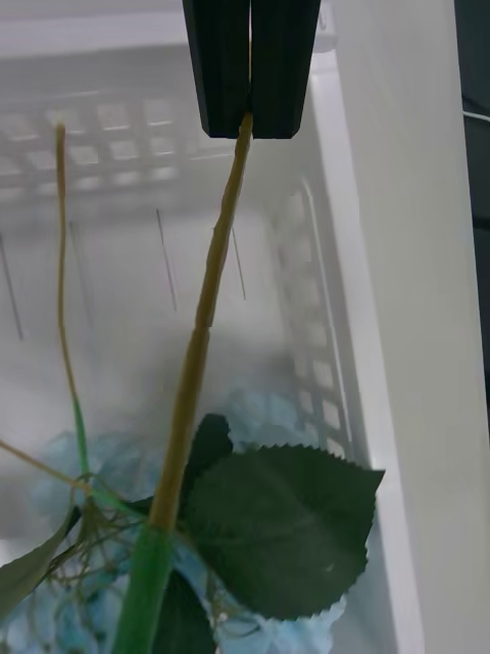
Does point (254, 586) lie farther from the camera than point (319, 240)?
No
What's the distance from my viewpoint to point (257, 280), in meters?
0.300
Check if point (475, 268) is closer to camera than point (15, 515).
No
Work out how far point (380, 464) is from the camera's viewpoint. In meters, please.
0.213
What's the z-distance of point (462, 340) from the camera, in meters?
0.338
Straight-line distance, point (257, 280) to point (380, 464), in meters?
0.153
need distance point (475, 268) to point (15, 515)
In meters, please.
0.407
